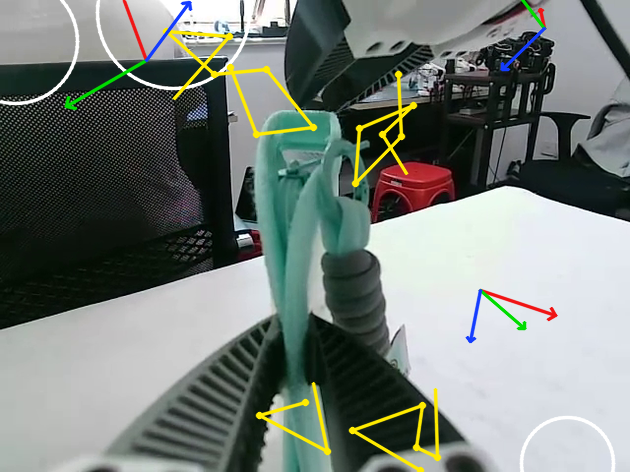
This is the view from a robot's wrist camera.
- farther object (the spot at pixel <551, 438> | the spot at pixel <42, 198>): The spot at pixel <42, 198>.
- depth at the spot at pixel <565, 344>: 34.2 cm.
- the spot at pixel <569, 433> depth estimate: 27.2 cm.
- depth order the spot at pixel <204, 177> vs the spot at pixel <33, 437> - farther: The spot at pixel <204, 177>.
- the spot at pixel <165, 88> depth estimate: 61.6 cm.
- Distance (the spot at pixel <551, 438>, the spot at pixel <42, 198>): 65.4 cm.
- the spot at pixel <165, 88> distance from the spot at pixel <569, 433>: 59.5 cm.
